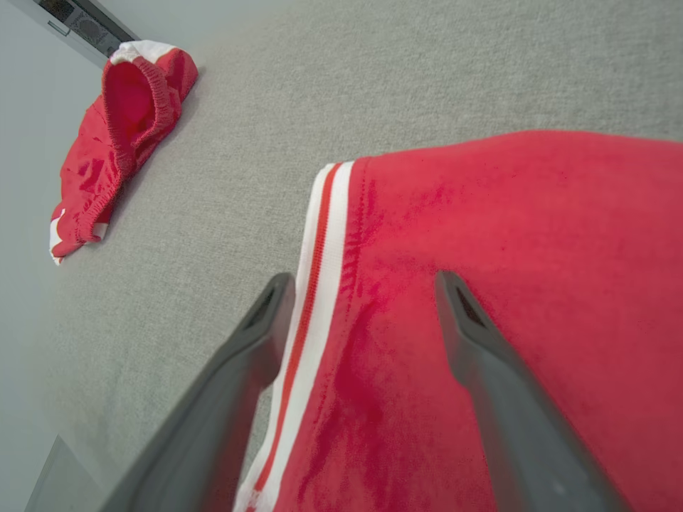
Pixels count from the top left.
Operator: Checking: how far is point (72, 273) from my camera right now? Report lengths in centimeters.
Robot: Its depth is about 37.9 cm.
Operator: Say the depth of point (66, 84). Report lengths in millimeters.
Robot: Depth: 711 mm.
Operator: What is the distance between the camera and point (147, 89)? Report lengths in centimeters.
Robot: 34.6 cm or so.
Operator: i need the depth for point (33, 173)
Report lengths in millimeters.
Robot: Its depth is about 698 mm.
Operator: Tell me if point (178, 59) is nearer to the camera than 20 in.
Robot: Yep.
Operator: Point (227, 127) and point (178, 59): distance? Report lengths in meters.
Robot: I get 0.125 m.
